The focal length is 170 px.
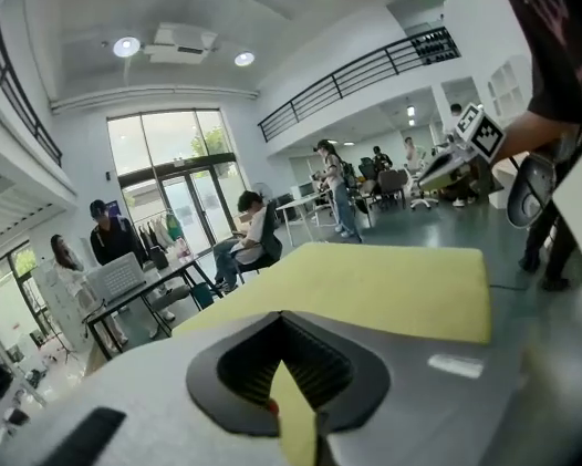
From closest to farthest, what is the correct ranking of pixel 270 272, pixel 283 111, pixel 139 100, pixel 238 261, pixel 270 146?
pixel 270 272, pixel 238 261, pixel 139 100, pixel 283 111, pixel 270 146

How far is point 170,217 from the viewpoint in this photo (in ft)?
10.762

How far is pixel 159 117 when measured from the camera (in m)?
3.092

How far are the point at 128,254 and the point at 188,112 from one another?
15.945ft

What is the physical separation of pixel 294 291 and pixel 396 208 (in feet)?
11.357

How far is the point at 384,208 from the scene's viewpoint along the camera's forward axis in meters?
3.395

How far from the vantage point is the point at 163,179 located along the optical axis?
3.301m

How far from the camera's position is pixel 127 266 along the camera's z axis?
3.057 feet

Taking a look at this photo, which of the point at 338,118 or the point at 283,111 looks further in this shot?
the point at 283,111

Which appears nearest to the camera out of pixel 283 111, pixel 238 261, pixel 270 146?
pixel 238 261

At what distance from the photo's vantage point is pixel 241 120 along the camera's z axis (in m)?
4.727

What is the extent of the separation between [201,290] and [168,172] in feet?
11.070

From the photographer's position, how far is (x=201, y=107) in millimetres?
3921

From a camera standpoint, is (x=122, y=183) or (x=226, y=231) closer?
(x=122, y=183)

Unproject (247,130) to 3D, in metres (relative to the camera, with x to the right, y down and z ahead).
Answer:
(-1.393, -3.420, 4.889)

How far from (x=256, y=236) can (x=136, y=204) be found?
11.574ft

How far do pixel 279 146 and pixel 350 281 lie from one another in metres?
5.537

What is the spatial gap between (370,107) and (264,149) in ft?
11.557

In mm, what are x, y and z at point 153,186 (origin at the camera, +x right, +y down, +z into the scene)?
(-3228, -1107, 3125)

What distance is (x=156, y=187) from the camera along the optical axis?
10.444ft

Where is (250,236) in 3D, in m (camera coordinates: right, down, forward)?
(-0.347, 0.029, 1.411)

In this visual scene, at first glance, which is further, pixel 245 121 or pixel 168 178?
pixel 245 121

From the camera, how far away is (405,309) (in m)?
0.309
